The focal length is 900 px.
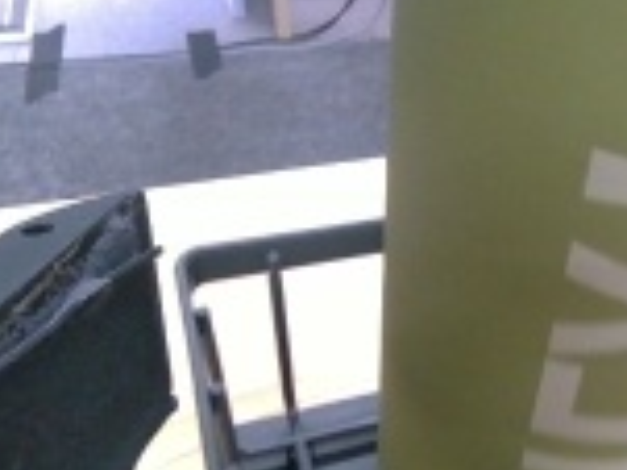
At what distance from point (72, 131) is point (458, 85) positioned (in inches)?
58.05

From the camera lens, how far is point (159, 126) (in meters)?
1.526

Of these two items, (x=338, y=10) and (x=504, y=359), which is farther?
(x=338, y=10)

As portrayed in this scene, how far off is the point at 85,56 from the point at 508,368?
5.368 ft

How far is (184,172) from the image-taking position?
1.444 meters

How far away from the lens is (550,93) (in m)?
0.101

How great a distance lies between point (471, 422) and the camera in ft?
0.477

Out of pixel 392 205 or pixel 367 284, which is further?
pixel 367 284

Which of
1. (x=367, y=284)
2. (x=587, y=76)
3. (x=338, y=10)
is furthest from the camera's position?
(x=338, y=10)

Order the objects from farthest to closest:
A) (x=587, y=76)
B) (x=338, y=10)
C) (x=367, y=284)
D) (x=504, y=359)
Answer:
(x=338, y=10) > (x=367, y=284) > (x=504, y=359) > (x=587, y=76)

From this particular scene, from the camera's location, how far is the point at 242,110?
1.554 meters

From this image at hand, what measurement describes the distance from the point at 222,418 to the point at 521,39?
0.115 metres

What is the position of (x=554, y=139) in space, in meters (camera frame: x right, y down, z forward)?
(0.028, -0.011, 0.104)

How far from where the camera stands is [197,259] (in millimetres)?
207

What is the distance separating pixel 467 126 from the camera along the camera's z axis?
0.113m

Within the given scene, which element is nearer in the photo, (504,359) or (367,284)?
(504,359)

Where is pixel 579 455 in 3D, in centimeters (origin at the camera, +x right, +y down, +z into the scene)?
(4.2, 3.5, 13.8)

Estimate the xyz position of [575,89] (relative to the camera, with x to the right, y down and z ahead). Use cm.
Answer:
(3.0, -1.7, 9.9)

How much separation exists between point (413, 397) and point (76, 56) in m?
1.613

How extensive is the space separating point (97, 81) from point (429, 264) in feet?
5.110

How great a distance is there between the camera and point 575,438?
13.6 centimetres

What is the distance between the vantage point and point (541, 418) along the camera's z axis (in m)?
0.135

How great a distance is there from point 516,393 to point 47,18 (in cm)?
176.3
